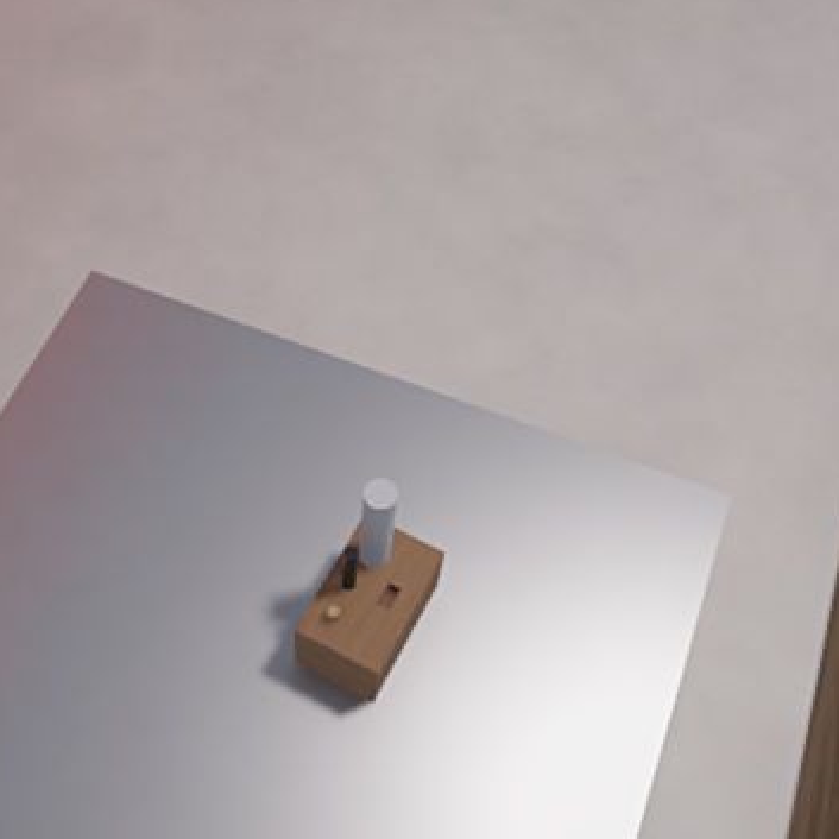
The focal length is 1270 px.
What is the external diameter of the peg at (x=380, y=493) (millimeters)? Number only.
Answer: 15
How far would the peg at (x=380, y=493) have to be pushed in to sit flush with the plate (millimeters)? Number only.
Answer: 61
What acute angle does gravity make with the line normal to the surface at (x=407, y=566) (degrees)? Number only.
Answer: 0
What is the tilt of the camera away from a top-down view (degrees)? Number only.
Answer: 31
